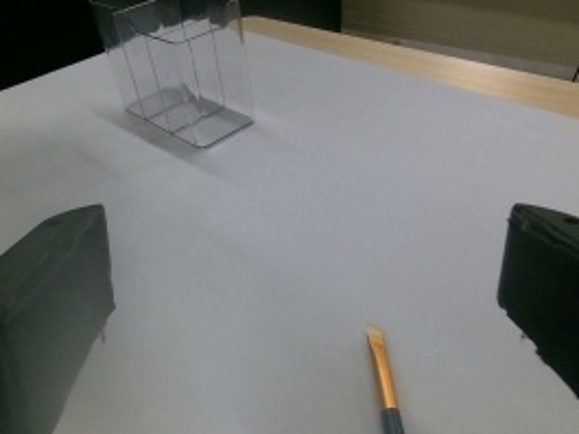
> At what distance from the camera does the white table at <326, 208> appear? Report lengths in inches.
11.6 in.
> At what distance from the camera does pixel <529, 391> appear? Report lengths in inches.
7.6 in.
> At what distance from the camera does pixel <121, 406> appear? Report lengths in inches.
8.0 in.
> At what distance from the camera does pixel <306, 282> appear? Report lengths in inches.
9.8 in.
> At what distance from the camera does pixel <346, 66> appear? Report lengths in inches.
18.1 in.
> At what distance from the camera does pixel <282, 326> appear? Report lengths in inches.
9.0 in.
